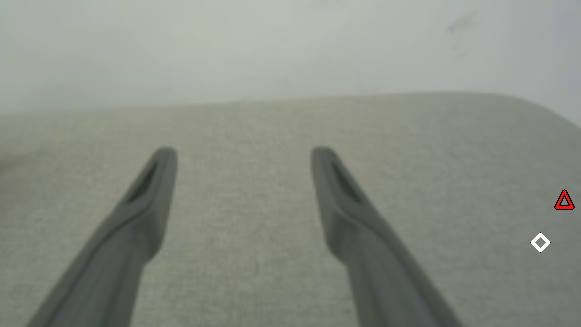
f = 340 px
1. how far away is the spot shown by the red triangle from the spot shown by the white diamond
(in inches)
2.2 inches
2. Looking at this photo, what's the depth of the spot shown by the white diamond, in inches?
9.0 inches
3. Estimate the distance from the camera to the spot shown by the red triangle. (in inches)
10.3 inches
